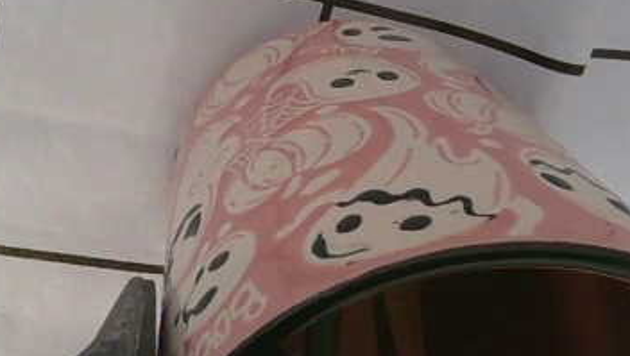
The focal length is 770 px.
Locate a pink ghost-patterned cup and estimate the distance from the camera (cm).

x=400, y=206, 10.0 centimeters

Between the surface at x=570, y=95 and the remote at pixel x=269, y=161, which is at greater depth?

remote not found

